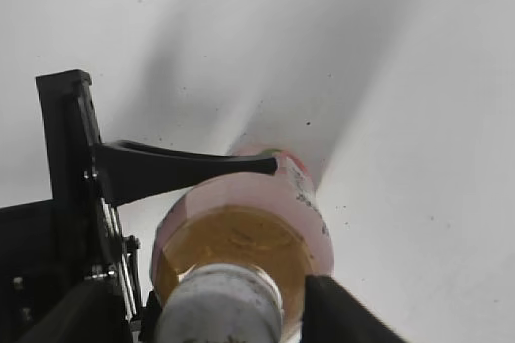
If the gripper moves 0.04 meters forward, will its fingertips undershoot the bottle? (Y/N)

N

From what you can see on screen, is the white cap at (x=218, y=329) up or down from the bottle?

down

